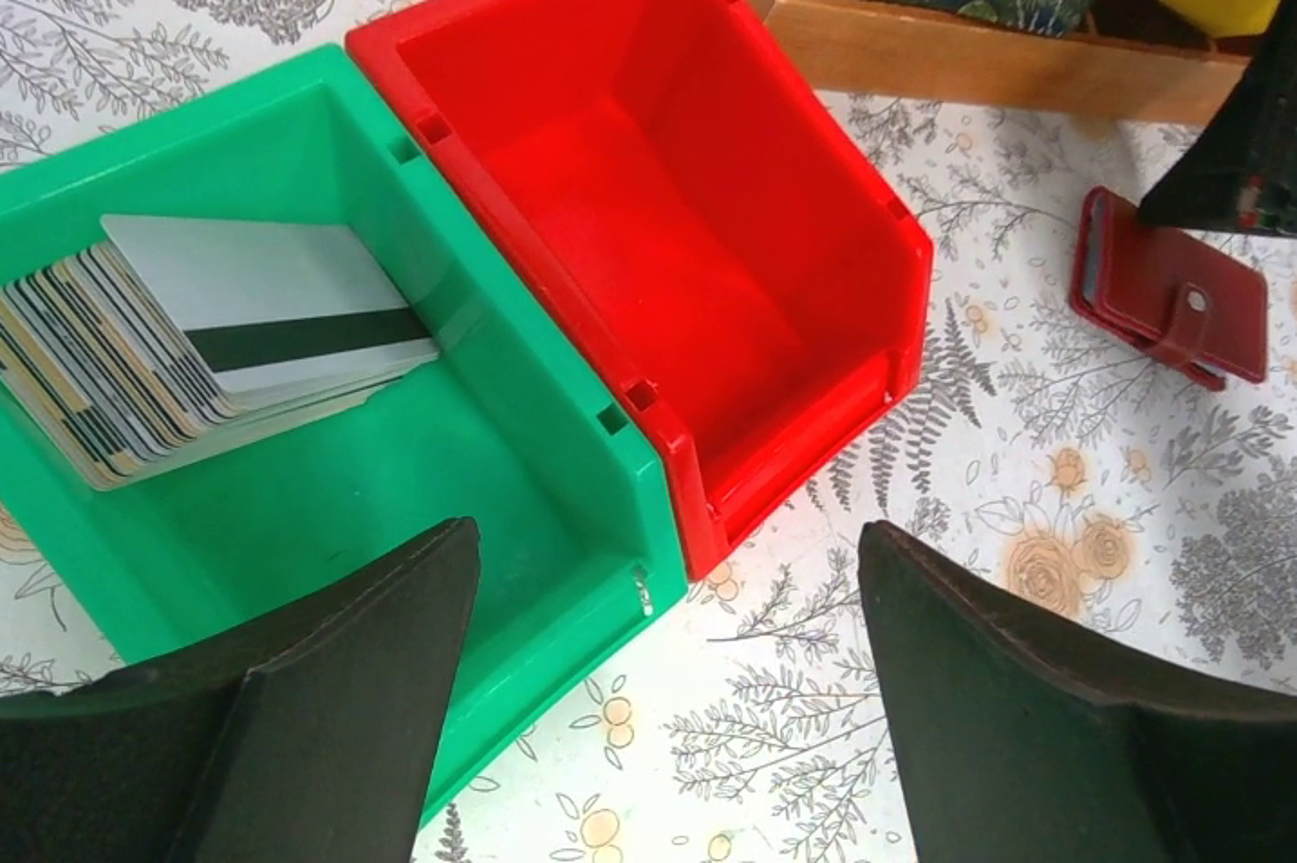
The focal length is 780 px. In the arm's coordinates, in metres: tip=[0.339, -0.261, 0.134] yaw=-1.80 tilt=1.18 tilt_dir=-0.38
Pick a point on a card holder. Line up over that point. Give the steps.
Card holder: at (1164, 289)
Spot straight below the gripper: (562, 582)
Error right in the picture ≈ 0.294 m
Error up in the picture ≈ 0.154 m
Picture right, in the arm's axes = (cos(yaw), sin(yaw)) = (cos(-1.80), sin(-1.80)) = (-0.227, -0.974)
Picture up, in the arm's axes = (-sin(yaw), cos(yaw)) = (0.974, -0.227)
Move = error right * picture right + error up * picture up = 0.294 * (-0.227, -0.974) + 0.154 * (0.974, -0.227) = (0.083, -0.321) m
Target = tip + move = (0.339, -0.261) + (0.083, -0.321) = (0.422, -0.582) m
Distance to move = sqrt(0.083^2 + (-0.321)^2) = 0.332 m
Lined up before the move (within 0.02 m)? 0.332 >= 0.02, so no
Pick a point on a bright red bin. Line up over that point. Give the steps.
Bright red bin: at (712, 241)
Spot straight below the gripper: (562, 582)
Error right in the picture ≈ 0.060 m
Error up in the picture ≈ 0.140 m
Picture right, in the arm's axes = (cos(yaw), sin(yaw)) = (cos(-1.80), sin(-1.80)) = (-0.227, -0.974)
Picture up, in the arm's axes = (-sin(yaw), cos(yaw)) = (0.974, -0.227)
Move = error right * picture right + error up * picture up = 0.060 * (-0.227, -0.974) + 0.140 * (0.974, -0.227) = (0.123, -0.090) m
Target = tip + move = (0.339, -0.261) + (0.123, -0.090) = (0.462, -0.351) m
Distance to move = sqrt(0.123^2 + (-0.090)^2) = 0.152 m
Lined up before the move (within 0.02 m)? 0.152 >= 0.02, so no
